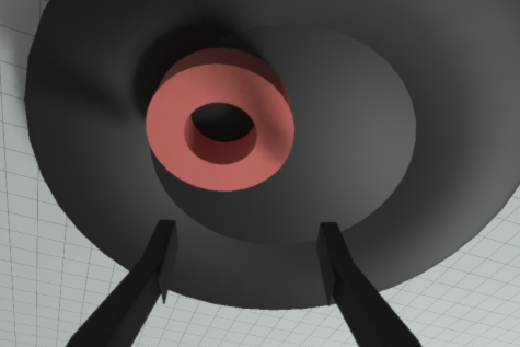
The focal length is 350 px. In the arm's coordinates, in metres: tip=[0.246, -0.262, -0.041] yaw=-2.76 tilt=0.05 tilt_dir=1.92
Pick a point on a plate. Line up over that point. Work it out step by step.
Plate: at (357, 78)
Going straight down, the gripper lands at: (248, 183)
Gap right in the picture ≈ 0.048 m
Gap up in the picture ≈ 0.047 m
Picture right, in the arm's axes = (cos(yaw), sin(yaw)) = (cos(-2.76), sin(-2.76)) = (-0.928, -0.372)
Picture up, in the arm's axes = (-sin(yaw), cos(yaw)) = (0.372, -0.928)
Move = gap right × picture right + gap up × picture up = 0.048 × (-0.928, -0.372) + 0.047 × (0.372, -0.928) = (-0.027, -0.061) m
New position = tip + move = (0.246, -0.262) + (-0.027, -0.061) = (0.219, -0.323) m
Distance to move = √((-0.027)² + (-0.061)²) = 0.067 m
Lined up before moving (within 0.02 m)? 0.067 ≥ 0.02, so no
